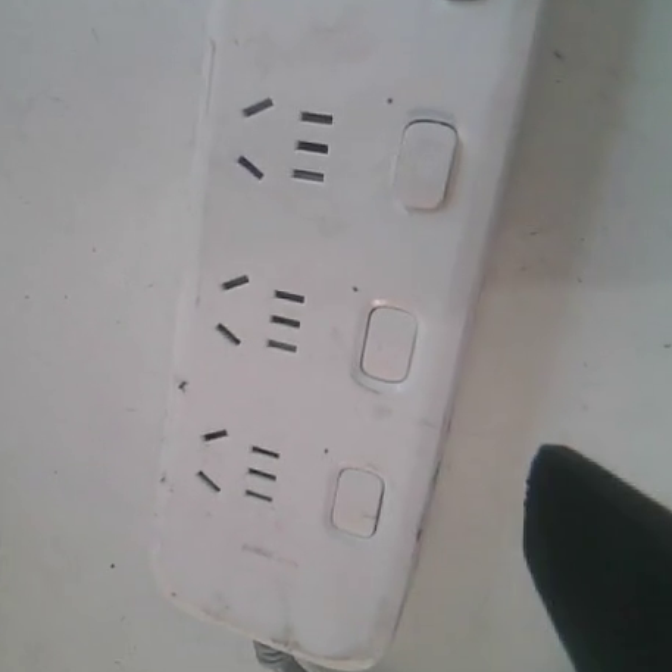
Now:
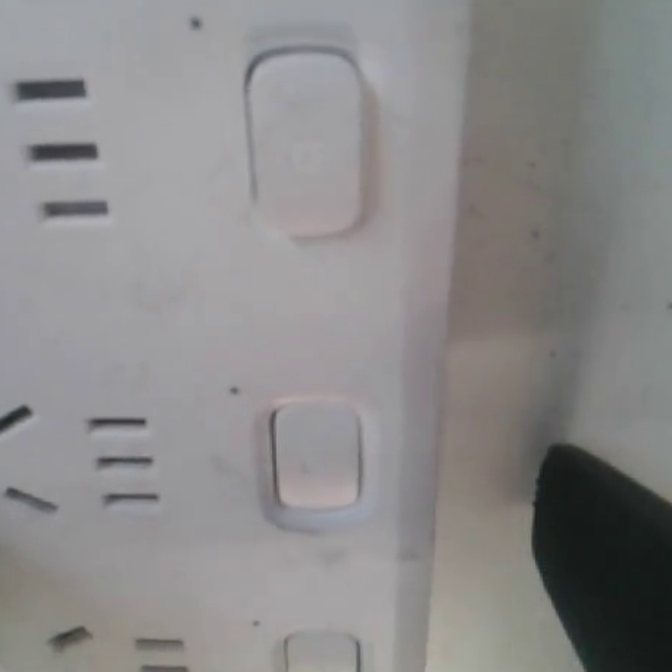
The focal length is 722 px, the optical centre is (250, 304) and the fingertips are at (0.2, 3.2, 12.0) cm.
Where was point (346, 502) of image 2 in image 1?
[398, 378]
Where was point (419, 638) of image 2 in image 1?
[421, 488]
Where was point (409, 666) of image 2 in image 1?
[411, 509]
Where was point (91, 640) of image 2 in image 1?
[226, 438]
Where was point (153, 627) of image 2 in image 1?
[265, 440]
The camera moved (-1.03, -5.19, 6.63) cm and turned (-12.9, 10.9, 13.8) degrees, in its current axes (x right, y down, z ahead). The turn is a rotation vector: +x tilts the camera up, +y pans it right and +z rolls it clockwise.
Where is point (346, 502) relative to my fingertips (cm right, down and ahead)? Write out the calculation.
Same point in image 1: (398, 378)
Lens distortion: small
Corrected for the turn = (398, 378) rotated by (12.9, -10.9, -13.8) degrees = (253, 195)
Parallax in y = 195 - 502 = -307 px
Pixels from centre = 195 - 304 = -109 px
Depth = (focal length * move down - pixels from centre * move ahead) / parallax = (722 * (-5.19) - (-109) * 6.63) / (-307) = (-3747.18 - (-722.67)) / (-307) = -3024.51 / (-307) = 9.9 cm
Right of the camera = (x - centre x) * depth / focal length = (346 - 250) * 9.9 / 722 = 1.3 cm
Down from the camera = (y - centre y) * depth / focal length = (502 - 304) * 9.9 / 722 = 2.7 cm
From the fingertips = (right, down, depth) - fingertips = (1.3, 2.7, 9.9) - (0.2, 3.2, 12.0) = (1.1, -0.5, -2.1) cm
If I closed now, would that point be between the fingertips? maybe
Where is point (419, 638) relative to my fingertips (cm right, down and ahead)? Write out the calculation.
Same point in image 1: (421, 488)
Lens distortion: small
Corrected for the turn = (421, 488) rotated by (12.9, -10.9, -13.8) degrees = (296, 293)
Parallax in y = 293 - 638 = -345 px
Pixels from centre = 293 - 304 = -11 px
Depth = (focal length * move down - pixels from centre * move ahead) / parallax = (722 * (-5.19) - (-11) * 6.63) / (-345) = (-3747.18 - (-72.93)) / (-345) = -3674.25 / (-345) = 10.7 cm
Right of the camera = (x - centre x) * depth / focal length = (419 - 250) * 10.7 / 722 = 2.5 cm
Down from the camera = (y - centre y) * depth / focal length = (638 - 304) * 10.7 / 722 = 4.9 cm
From the fingertips = (right, down, depth) - fingertips = (2.5, 4.9, 10.7) - (0.2, 3.2, 12.0) = (2.3, 1.7, -1.3) cm
If I closed now, would that point be between the fingertips? maybe
